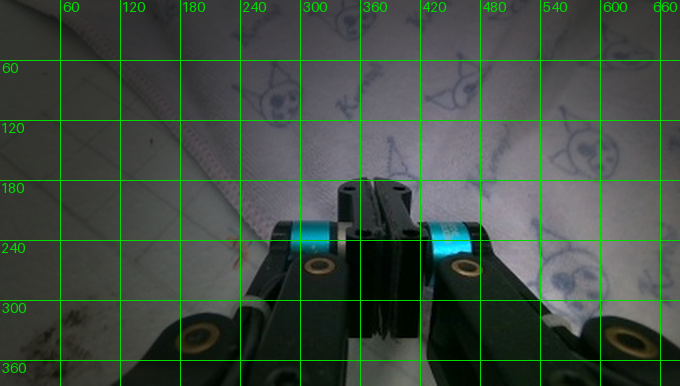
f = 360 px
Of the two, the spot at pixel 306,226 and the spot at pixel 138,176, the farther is the spot at pixel 138,176.
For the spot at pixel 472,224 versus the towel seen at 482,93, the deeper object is the towel seen at 482,93.
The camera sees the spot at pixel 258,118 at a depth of 0.133 m.
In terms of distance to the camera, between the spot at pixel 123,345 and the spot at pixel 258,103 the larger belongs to the spot at pixel 258,103.
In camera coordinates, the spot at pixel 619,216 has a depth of 0.106 m.
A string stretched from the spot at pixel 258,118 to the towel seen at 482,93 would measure 0.084 m.
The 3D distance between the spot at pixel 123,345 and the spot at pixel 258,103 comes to 0.090 m.
